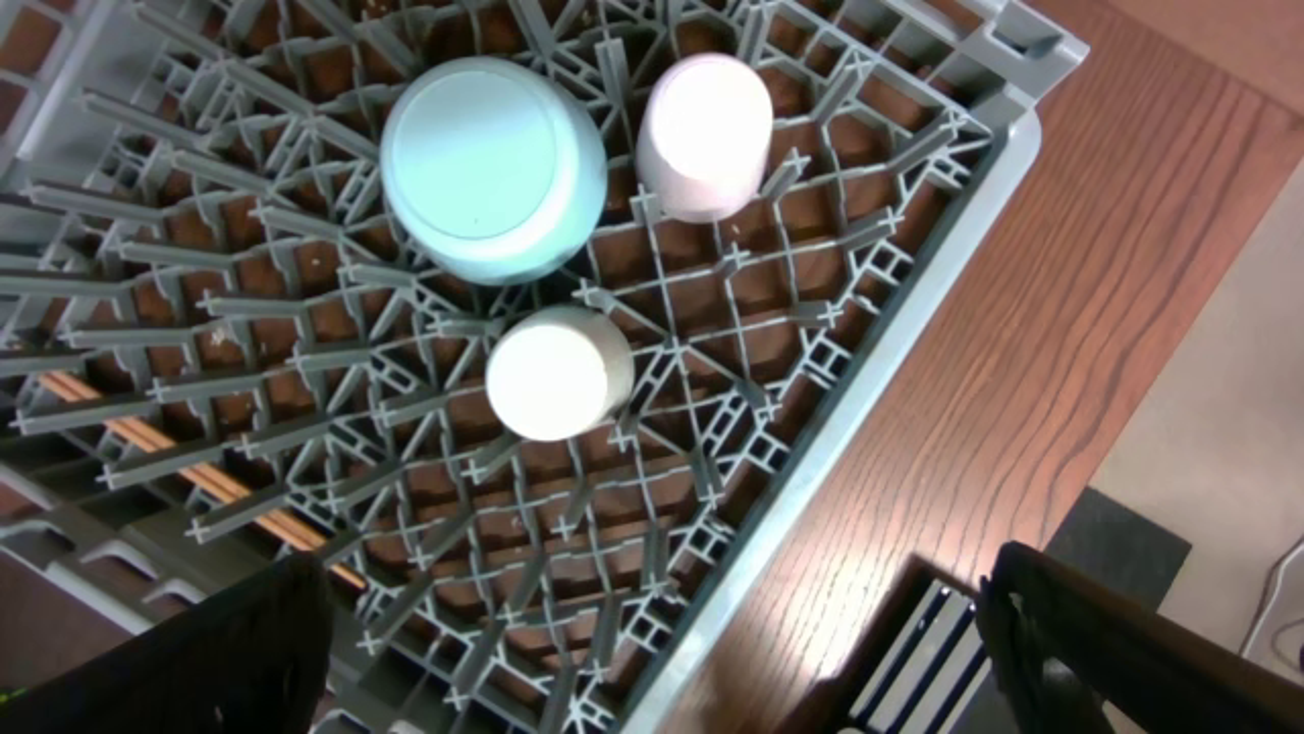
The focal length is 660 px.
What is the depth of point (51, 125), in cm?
37.3
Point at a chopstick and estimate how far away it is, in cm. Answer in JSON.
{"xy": [219, 486], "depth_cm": 41.3}
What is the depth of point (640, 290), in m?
0.405
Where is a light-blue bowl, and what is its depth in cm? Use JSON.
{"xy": [492, 143], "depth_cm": 31.8}
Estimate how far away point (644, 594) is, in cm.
41.1
